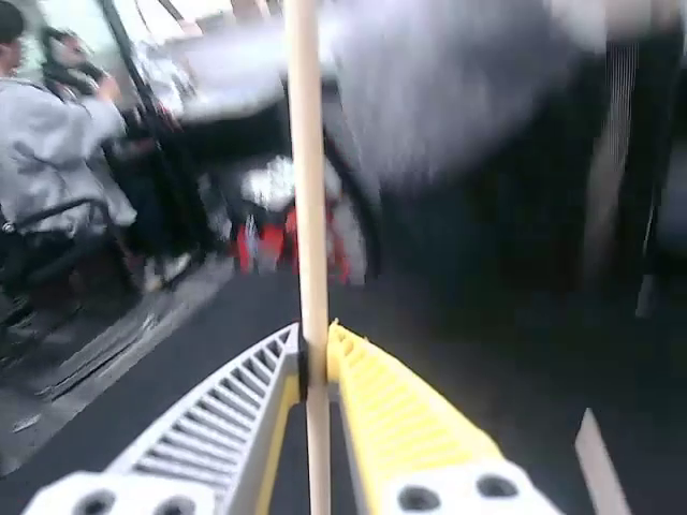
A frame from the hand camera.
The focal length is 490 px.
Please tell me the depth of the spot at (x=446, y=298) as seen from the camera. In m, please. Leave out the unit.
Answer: 0.537
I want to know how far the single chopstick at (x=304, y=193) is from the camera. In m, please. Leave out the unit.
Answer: 0.119
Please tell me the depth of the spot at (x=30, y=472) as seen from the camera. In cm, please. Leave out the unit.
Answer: 44.0
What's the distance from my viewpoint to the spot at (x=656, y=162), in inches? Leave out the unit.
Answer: 20.3
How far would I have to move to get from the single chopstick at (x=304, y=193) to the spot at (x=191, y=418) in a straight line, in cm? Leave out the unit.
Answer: 5.7
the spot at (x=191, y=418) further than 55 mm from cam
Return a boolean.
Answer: True
